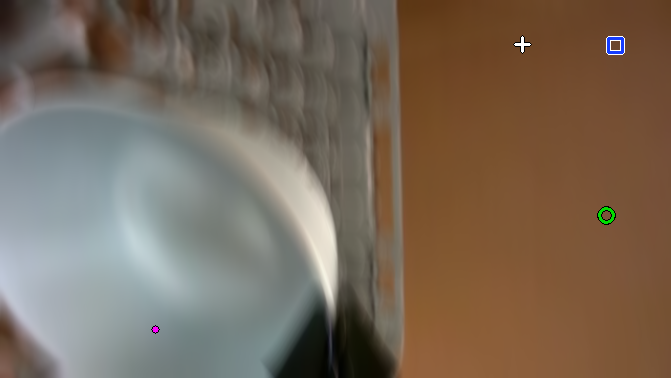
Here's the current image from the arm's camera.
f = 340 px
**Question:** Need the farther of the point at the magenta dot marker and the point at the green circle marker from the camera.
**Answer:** the point at the green circle marker

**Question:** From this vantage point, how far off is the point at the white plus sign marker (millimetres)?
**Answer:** ~465 millimetres

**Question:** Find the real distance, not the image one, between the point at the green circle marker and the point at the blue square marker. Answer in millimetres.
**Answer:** ~212 millimetres

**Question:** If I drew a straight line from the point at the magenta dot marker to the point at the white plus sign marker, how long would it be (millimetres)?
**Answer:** ~533 millimetres

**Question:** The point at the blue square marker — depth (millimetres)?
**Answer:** ~417 millimetres

